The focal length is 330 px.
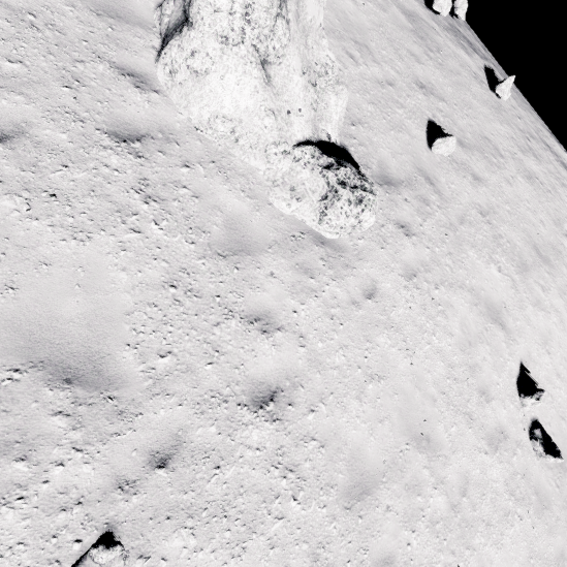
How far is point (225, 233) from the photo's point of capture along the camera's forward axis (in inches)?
196

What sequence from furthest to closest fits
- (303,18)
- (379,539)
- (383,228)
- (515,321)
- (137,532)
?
1. (515,321)
2. (383,228)
3. (303,18)
4. (379,539)
5. (137,532)

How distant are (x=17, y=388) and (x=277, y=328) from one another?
124 inches

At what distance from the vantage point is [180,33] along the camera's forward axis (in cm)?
463

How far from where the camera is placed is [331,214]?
5.69m

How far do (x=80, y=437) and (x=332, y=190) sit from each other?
489 cm

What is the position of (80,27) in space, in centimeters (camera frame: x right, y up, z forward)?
(-294, 370, 453)

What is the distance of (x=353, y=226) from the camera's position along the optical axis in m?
6.06

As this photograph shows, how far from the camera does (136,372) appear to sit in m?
3.82

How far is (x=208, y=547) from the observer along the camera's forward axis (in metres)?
3.82

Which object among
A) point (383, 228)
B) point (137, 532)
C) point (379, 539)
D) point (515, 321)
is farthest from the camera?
point (515, 321)

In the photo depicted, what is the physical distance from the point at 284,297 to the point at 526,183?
1146cm

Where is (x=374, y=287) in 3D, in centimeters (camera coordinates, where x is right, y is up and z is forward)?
(175, -7, 648)

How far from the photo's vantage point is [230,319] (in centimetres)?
466

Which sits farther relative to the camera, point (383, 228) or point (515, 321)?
point (515, 321)

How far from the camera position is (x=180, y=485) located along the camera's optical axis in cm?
380

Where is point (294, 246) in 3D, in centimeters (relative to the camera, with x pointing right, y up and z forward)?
(18, 65, 567)

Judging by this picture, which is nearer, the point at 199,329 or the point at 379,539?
the point at 199,329

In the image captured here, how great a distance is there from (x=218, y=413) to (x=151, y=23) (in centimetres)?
620

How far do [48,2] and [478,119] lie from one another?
11.9m

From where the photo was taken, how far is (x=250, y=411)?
449 centimetres

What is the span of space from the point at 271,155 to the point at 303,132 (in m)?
0.86

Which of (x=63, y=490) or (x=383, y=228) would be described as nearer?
(x=63, y=490)
